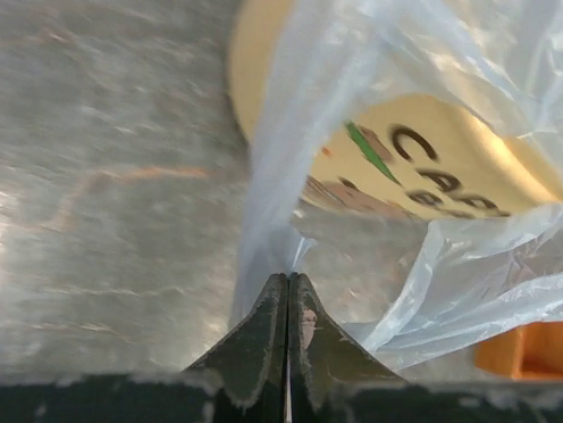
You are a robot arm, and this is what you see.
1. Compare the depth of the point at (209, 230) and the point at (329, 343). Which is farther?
the point at (209, 230)
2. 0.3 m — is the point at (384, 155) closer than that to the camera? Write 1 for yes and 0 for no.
1
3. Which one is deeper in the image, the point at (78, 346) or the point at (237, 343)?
the point at (78, 346)
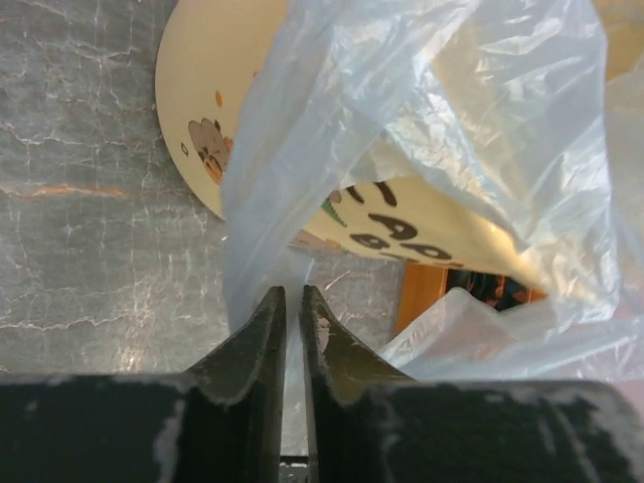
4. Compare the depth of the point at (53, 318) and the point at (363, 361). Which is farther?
the point at (53, 318)
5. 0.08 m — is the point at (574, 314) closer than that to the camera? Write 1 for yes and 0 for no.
0
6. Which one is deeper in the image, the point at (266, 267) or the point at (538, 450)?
the point at (266, 267)
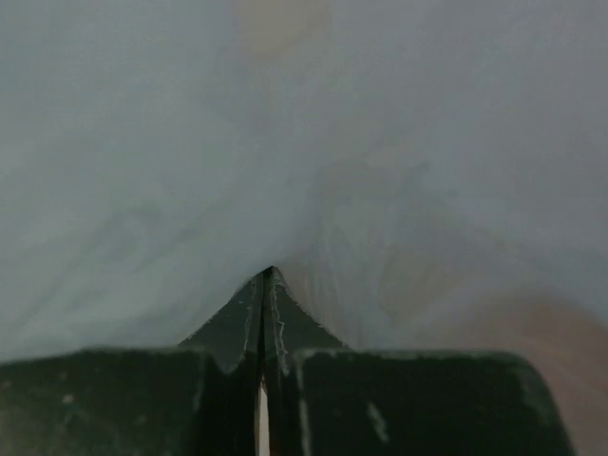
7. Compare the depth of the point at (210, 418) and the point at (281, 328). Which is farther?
the point at (281, 328)
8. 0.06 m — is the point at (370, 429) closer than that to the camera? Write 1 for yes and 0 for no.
1
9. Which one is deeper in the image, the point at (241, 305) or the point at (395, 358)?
the point at (241, 305)
